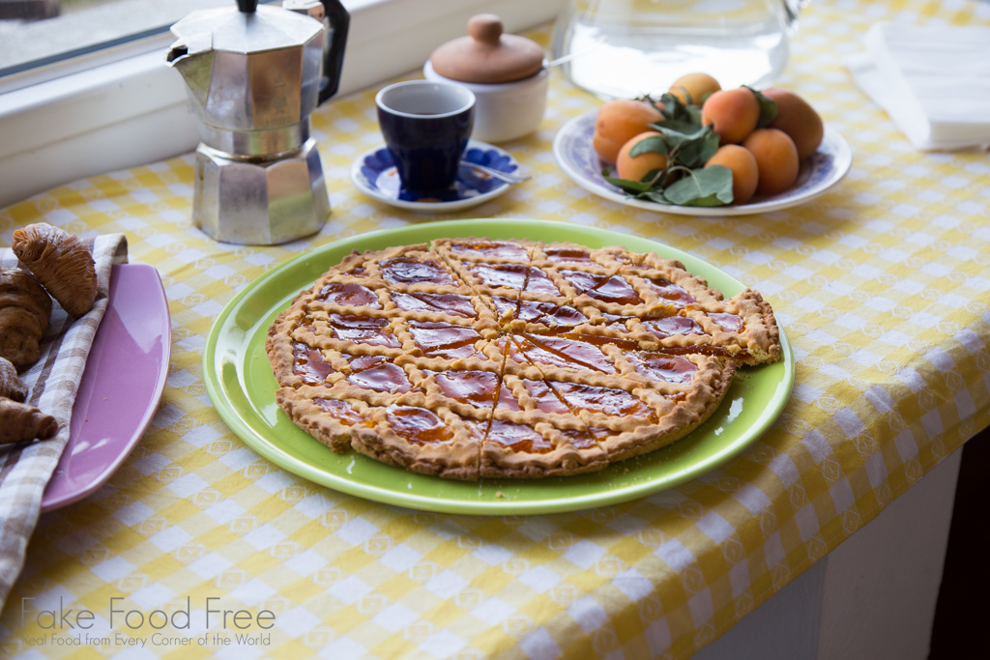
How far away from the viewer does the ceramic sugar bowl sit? 953 mm
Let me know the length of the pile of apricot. 155 mm
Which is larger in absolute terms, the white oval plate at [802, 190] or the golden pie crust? the golden pie crust
